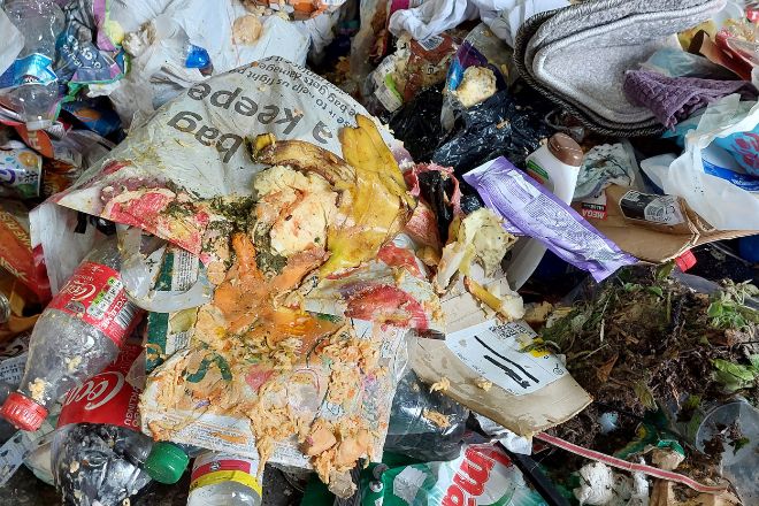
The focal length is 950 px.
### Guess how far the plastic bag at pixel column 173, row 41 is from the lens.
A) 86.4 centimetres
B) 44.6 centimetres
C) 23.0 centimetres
A

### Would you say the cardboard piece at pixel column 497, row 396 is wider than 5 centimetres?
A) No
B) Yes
B

